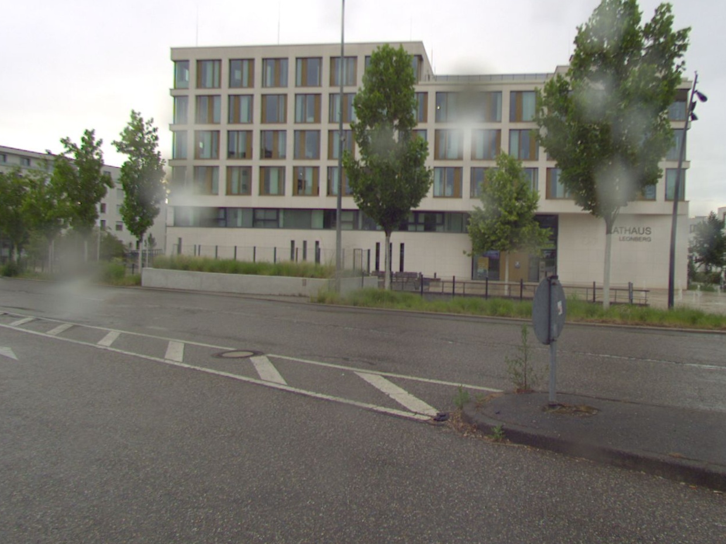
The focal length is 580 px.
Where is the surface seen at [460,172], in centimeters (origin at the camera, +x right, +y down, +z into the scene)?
(858, -856, 5069)

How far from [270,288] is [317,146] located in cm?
3487

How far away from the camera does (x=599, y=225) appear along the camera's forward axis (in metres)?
49.3

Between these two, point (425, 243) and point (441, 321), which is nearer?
point (441, 321)

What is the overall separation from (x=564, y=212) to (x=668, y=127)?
3532 centimetres

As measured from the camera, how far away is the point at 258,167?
54.5 meters

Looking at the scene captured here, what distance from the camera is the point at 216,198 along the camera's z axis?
55503 mm

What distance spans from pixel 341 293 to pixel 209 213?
39272 mm

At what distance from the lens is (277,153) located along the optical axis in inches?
2141

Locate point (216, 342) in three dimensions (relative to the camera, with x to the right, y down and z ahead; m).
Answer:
(-2.54, 1.19, 10.52)

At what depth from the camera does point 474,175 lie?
165 ft

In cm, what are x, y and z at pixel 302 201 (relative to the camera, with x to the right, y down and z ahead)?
(-544, -627, 5363)

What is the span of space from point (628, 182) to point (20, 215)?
35.8m

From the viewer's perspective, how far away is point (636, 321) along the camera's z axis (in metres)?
12.2

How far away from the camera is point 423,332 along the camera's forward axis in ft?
38.2

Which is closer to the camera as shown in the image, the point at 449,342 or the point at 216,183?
the point at 449,342

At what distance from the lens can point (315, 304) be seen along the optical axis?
1798 cm

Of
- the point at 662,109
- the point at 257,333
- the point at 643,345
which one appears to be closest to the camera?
the point at 643,345

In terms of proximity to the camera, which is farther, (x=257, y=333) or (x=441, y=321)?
(x=441, y=321)

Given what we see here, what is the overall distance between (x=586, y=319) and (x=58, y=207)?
30146 millimetres

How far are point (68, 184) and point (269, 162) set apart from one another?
85.3 feet

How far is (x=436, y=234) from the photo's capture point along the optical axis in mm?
52723

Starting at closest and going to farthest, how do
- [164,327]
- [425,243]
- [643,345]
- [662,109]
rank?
1. [643,345]
2. [164,327]
3. [662,109]
4. [425,243]
